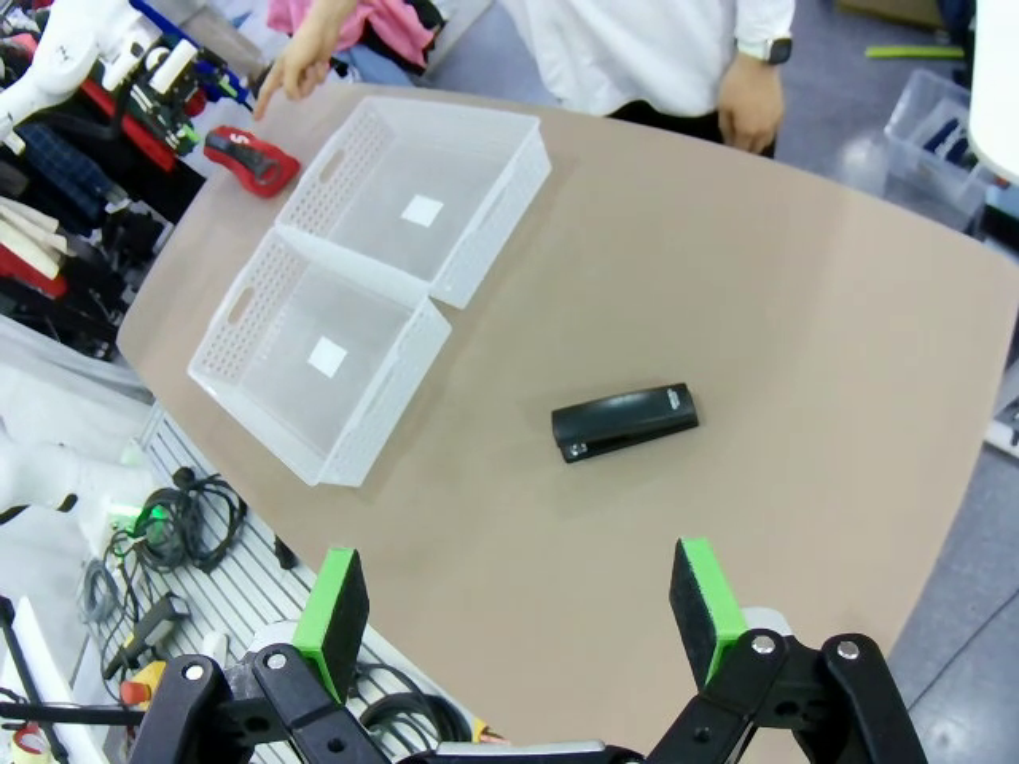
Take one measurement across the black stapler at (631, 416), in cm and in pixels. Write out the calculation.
Actual size: about 11.2 cm
Edge pixels: (556, 438), (691, 400)
Size in the image = sqrt((691 - 556)^2 + (438 - 400)^2) = 140 px
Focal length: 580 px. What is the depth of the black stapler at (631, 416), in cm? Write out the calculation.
Depth = focal length * actual size / size in the image = 580 * 11.2 / 140 = 46.4 cm
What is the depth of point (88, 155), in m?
1.390
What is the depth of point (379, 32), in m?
1.893
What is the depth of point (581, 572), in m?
0.464
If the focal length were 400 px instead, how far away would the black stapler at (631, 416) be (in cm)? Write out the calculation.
Depth = focal length * actual size / size in the image = 400 * 11.2 / 140 = 32.0 cm
